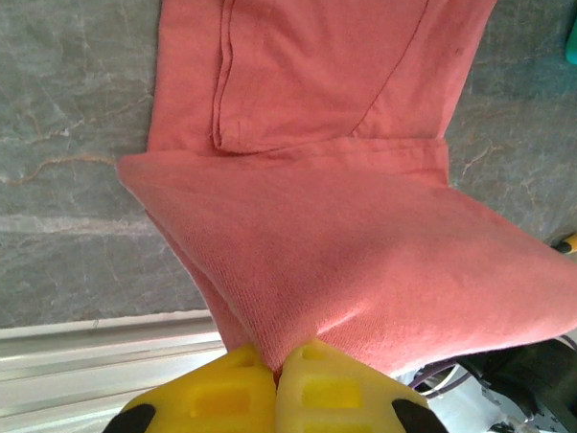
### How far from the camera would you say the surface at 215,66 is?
0.226 m.

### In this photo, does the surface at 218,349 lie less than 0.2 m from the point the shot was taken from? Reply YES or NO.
NO.

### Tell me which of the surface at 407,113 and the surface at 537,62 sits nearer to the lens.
The surface at 407,113.

